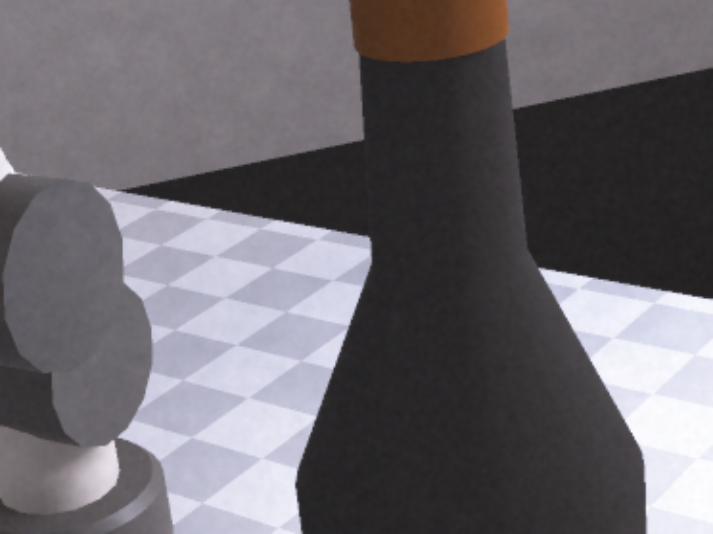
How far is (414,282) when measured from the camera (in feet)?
1.123

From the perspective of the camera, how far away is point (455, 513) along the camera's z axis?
0.342 metres

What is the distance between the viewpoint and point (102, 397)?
64.8 centimetres

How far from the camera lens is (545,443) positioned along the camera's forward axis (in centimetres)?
34.5

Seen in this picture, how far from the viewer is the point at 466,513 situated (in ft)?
1.121

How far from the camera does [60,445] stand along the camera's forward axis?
65.4 centimetres

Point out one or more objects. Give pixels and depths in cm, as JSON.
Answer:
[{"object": "bottle", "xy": [472, 511], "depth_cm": 34.1}]
